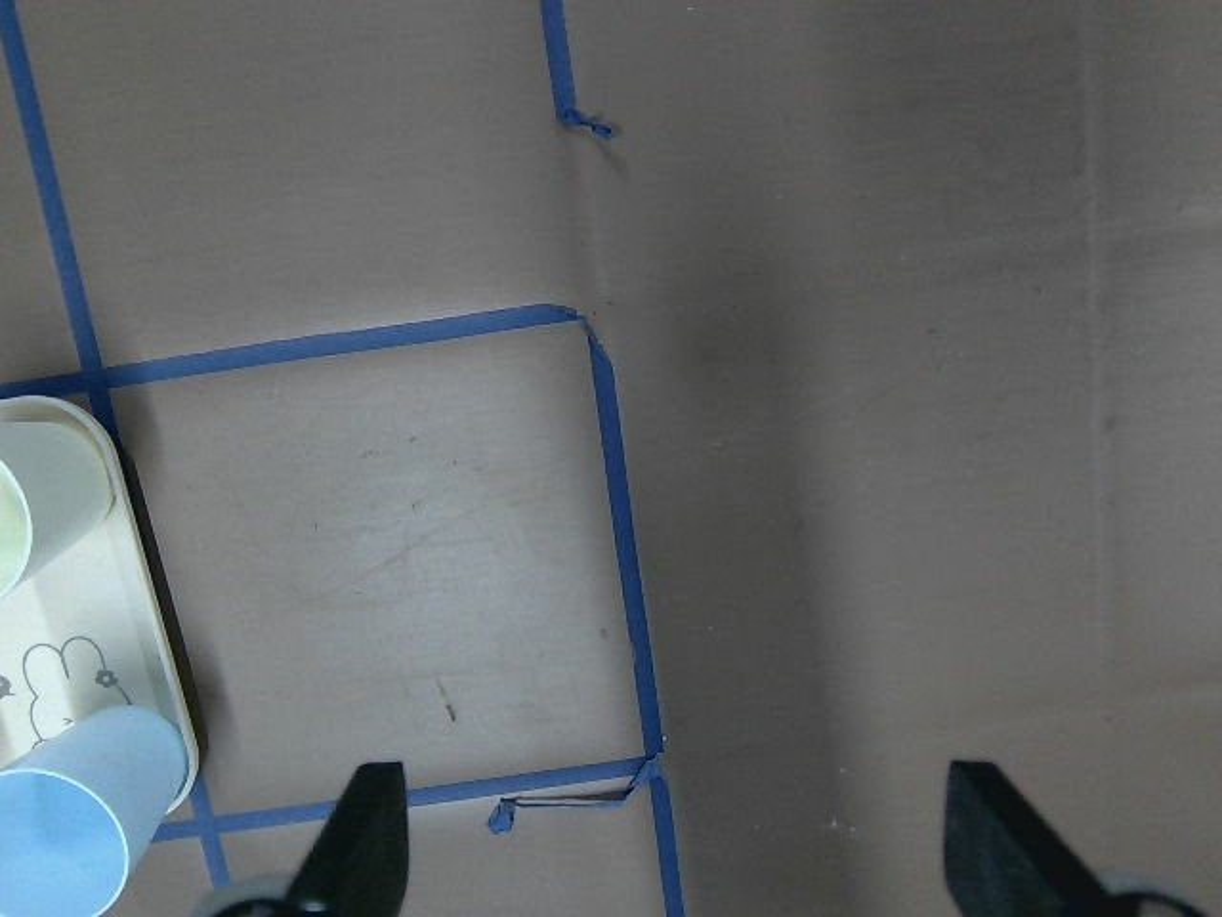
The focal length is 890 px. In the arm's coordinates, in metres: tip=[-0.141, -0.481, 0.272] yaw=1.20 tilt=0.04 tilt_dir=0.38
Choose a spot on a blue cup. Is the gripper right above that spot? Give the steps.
Blue cup: pixel (69, 843)
Going straight down, the gripper lands at: (628, 497)
Error right in the image ≈ -0.274 m
Error up in the image ≈ -0.155 m
Image right, in the arm's axes = (cos(yaw), sin(yaw)) = (cos(1.20), sin(1.20)) = (0.362, 0.932)
Image up, in the arm's axes = (-sin(yaw), cos(yaw)) = (-0.932, 0.362)
Move = error right · image right + error up · image up = -0.274 · (0.362, 0.932) + (-0.155) · (-0.932, 0.362) = (0.045, -0.311) m
New position = tip + move = (-0.141, -0.481) + (0.045, -0.311) = (-0.096, -0.792) m
Length of the move = √(0.045² + (-0.311)²) = 0.314 m
Lined up (within 0.02 m)? 0.314 ≥ 0.02, so no
